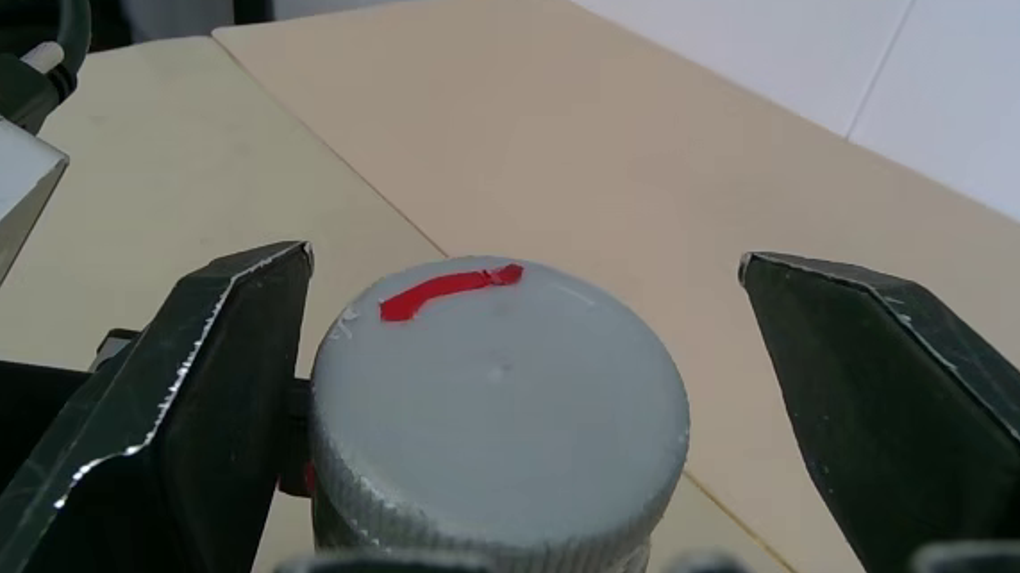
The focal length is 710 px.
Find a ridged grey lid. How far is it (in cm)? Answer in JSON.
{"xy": [508, 423], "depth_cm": 7.3}
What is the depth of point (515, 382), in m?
0.078
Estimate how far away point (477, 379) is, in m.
0.077
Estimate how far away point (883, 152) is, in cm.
61.3
